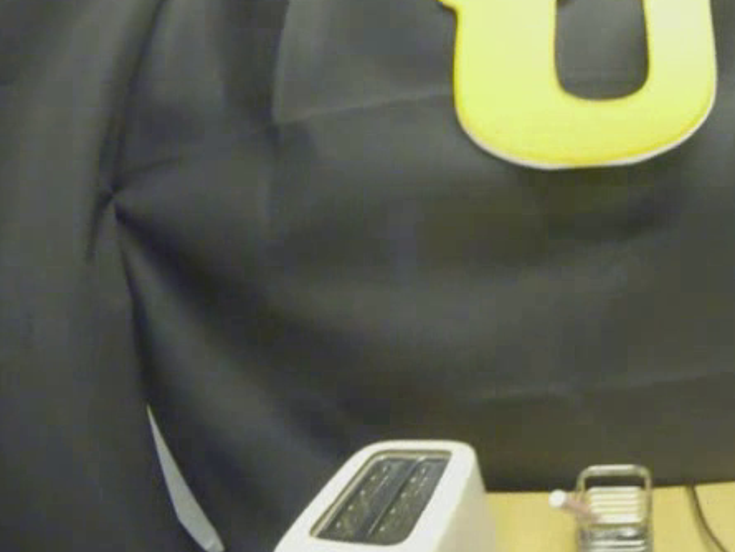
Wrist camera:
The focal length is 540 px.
**Question:** How much depth separates the spot at (344, 531) from the spot at (686, 415)? Measure in millimeters. Roughly is fine.
**Answer:** 145 millimeters

**Question:** Judging from the image, how far is the spot at (621, 361) from the spot at (344, 531)? Measure in millimeters. Roughly is fine.
**Answer:** 390 millimeters

**Question:** the spot at (504, 316) or the spot at (195, 331) nearer to camera
**Answer:** the spot at (504, 316)

